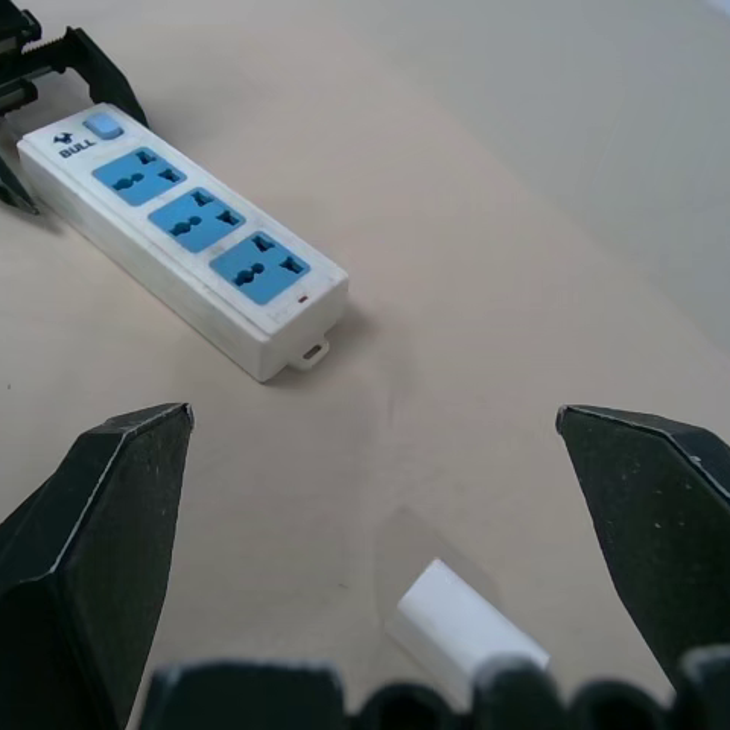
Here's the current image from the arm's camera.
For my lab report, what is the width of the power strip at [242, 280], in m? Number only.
0.059
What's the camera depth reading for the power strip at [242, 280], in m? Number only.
0.258
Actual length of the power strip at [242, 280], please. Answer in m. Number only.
0.175
